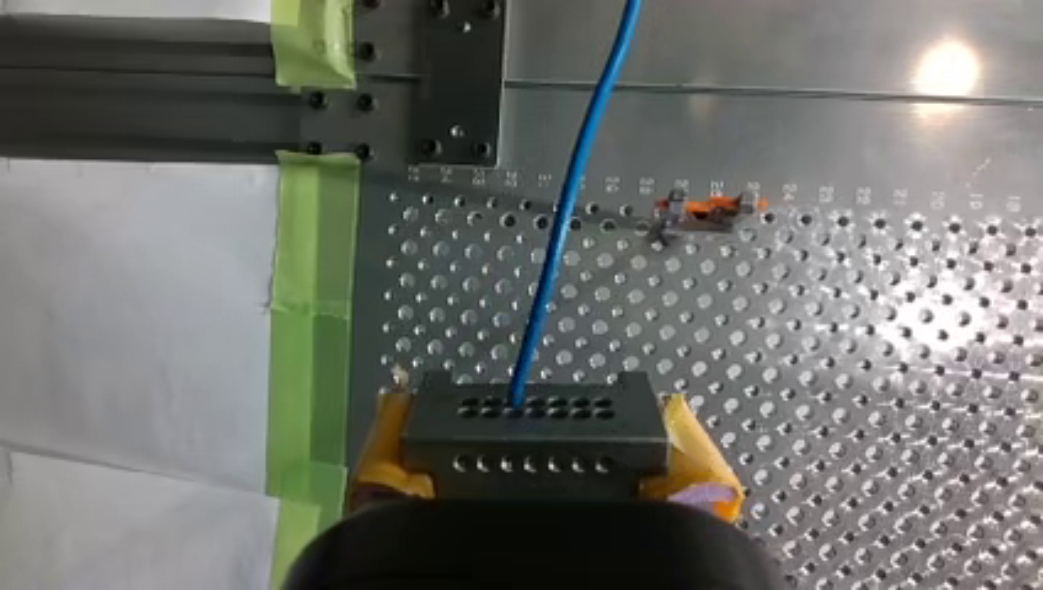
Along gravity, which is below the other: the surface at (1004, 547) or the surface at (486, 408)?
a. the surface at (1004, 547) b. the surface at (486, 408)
a. the surface at (1004, 547)
